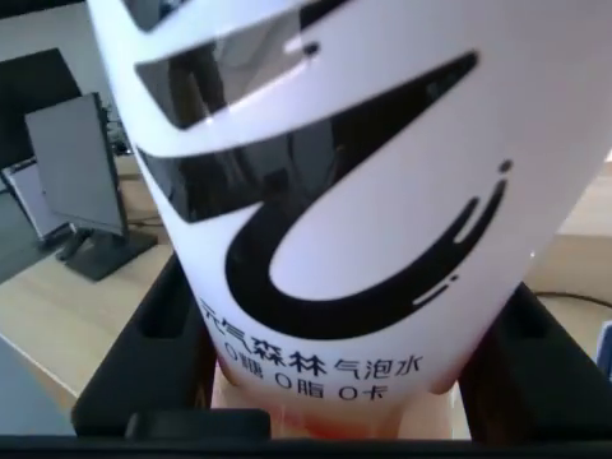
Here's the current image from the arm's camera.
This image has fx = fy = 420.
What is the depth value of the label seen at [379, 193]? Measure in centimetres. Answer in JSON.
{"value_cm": 5.1}
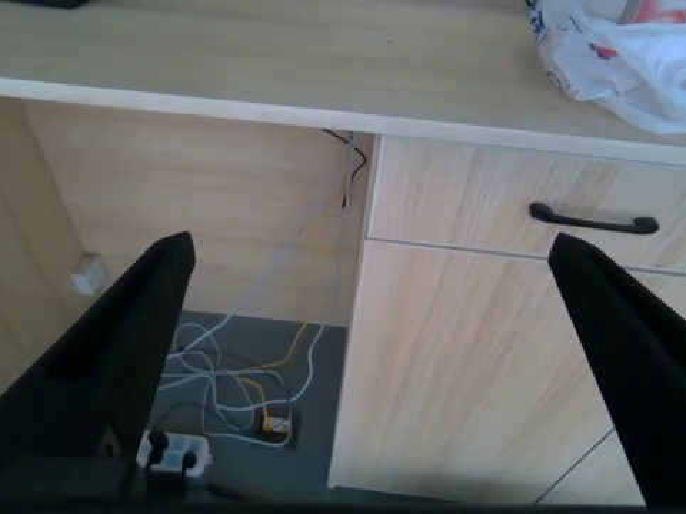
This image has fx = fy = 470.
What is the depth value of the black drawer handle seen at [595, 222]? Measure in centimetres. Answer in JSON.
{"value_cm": 45.8}
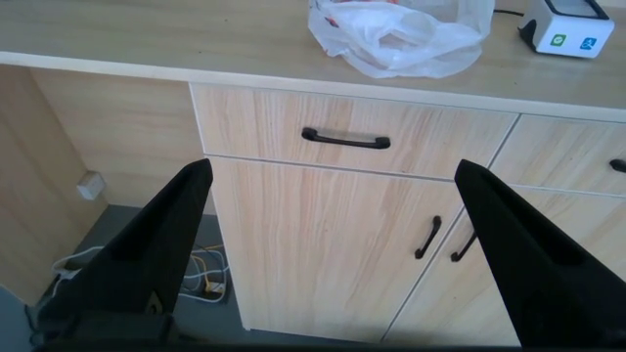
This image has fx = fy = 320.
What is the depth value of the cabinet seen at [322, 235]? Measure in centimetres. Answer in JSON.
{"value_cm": 63.4}
